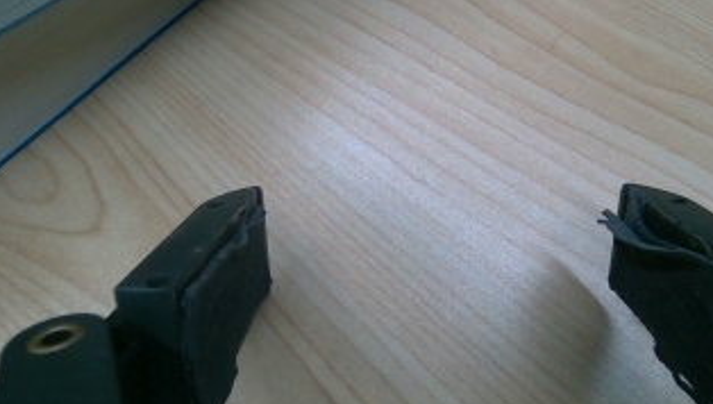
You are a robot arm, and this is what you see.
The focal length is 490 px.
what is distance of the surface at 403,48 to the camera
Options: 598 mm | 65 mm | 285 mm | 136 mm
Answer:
136 mm
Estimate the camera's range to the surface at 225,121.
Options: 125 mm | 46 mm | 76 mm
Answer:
125 mm
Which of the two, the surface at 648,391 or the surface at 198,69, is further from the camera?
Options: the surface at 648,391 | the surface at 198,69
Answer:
the surface at 198,69
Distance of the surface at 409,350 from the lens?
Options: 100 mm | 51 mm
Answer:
100 mm
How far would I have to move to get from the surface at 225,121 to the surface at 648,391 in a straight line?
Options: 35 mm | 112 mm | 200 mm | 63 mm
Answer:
112 mm
